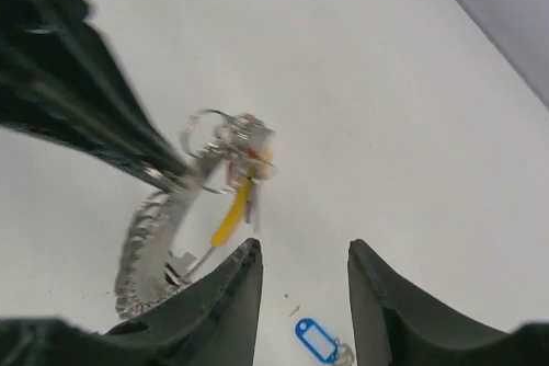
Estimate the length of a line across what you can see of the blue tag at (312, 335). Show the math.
Physical span ≈ 4.8 cm
Opposite edges: (298, 321), (336, 358)
Span in the image = √((336 − 298)² + (358 − 321)²) = 53 px
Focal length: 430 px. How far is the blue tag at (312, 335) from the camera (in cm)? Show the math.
Depth = focal length × physical span / span in the image = 430 × 4.8 / 53 = 38.9 cm
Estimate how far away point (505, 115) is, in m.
0.58
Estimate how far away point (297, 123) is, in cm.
50.2
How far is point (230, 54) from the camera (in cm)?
52.5
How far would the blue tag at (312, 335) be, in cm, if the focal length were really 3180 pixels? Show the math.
Depth = focal length × physical span / span in the image = 3180 × 4.8 / 53 = 288.0 cm
